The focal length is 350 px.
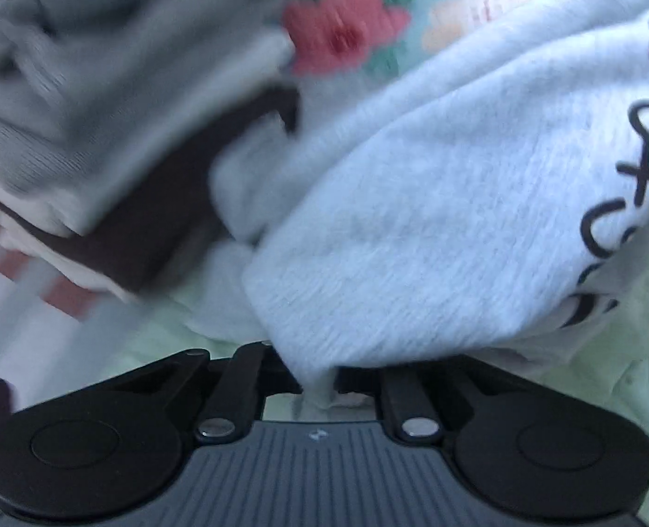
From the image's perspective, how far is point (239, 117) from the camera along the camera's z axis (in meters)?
0.291

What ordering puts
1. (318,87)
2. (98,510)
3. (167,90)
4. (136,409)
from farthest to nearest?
(318,87)
(167,90)
(136,409)
(98,510)

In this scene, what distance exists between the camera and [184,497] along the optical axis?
0.044 metres

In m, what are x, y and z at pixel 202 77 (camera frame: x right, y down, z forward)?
(-0.093, -0.144, 0.230)

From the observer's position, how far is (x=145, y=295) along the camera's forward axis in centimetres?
25.5

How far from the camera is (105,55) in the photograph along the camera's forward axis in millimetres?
143

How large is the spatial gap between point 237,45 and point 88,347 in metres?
0.284

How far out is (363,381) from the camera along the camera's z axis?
0.095m

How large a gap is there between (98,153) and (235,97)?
15.0 cm

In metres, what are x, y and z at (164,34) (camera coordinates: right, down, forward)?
(-0.104, -0.151, 0.174)

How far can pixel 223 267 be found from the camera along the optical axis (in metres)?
0.259

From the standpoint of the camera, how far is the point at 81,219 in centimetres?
17.6

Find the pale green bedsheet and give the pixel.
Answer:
[628, 358]

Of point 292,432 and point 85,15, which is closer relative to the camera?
point 292,432

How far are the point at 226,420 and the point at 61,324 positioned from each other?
28.4 centimetres

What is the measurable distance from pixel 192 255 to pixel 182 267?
14 mm

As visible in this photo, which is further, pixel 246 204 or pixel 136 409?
pixel 246 204

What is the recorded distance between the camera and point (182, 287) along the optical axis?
257mm
